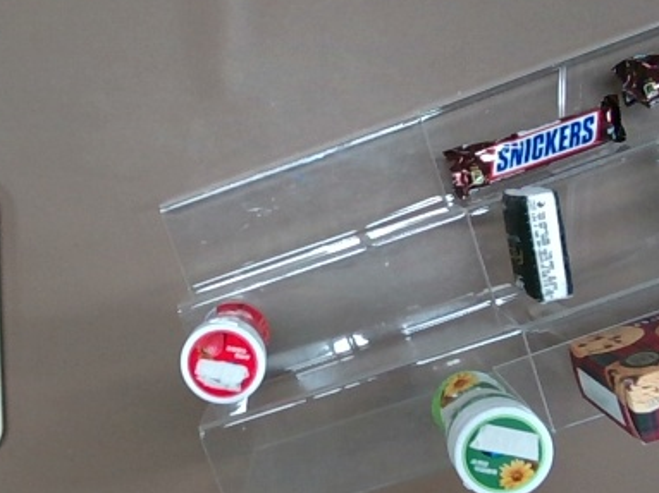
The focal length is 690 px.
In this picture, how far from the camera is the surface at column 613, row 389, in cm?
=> 37.7 cm.
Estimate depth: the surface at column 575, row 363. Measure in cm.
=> 44.5 cm.
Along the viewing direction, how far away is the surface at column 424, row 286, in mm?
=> 567 mm.
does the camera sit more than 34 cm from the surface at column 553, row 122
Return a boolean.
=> True
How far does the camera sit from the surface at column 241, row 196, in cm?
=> 55.7 cm.
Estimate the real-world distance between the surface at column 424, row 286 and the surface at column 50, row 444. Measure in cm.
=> 35.2 cm.
